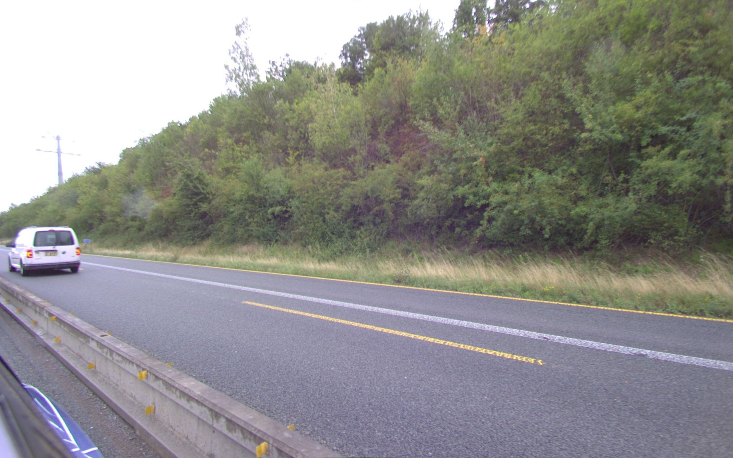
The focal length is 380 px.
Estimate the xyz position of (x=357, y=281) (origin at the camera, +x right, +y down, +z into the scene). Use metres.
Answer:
(-0.10, 1.58, 11.52)

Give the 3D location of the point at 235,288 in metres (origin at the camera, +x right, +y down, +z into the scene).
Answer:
(-3.41, 1.60, 10.34)

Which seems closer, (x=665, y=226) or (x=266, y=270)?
(x=665, y=226)

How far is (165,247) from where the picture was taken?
28.7m

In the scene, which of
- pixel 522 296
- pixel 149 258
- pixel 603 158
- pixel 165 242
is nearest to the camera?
pixel 522 296

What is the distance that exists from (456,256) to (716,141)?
7074 mm

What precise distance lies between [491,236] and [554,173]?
323cm

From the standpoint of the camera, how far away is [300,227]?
1883cm

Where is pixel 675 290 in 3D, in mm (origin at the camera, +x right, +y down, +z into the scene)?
(6042, 1165, 7306)

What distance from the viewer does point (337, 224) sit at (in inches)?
653

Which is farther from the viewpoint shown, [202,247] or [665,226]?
[202,247]

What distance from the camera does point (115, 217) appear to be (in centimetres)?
3765

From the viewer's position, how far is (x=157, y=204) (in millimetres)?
29748

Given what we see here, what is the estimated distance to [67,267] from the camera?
12.4 m

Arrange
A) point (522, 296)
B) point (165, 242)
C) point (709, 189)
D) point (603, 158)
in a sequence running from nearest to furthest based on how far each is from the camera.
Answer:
point (522, 296), point (709, 189), point (603, 158), point (165, 242)

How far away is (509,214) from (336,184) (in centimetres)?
870

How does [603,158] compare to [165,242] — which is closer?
[603,158]

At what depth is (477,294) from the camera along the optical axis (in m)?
8.60

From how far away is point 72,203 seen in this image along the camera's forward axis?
56.6 meters

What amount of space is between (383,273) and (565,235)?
215 inches

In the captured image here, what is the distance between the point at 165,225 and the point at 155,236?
1455 mm

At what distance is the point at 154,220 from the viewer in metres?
30.7

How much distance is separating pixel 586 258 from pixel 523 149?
248 inches
